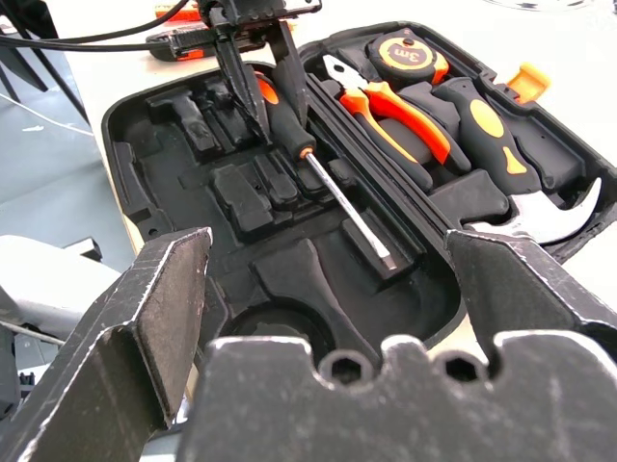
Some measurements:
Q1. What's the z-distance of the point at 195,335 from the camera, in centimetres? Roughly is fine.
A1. 9 cm.

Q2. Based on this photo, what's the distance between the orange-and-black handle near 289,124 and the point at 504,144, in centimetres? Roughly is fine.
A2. 14 cm.

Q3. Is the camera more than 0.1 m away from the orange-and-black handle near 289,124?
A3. Yes.

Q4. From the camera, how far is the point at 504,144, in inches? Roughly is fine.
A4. 10 in.

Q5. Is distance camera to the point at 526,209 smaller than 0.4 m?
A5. Yes.

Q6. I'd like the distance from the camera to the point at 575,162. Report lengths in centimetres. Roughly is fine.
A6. 26 cm.

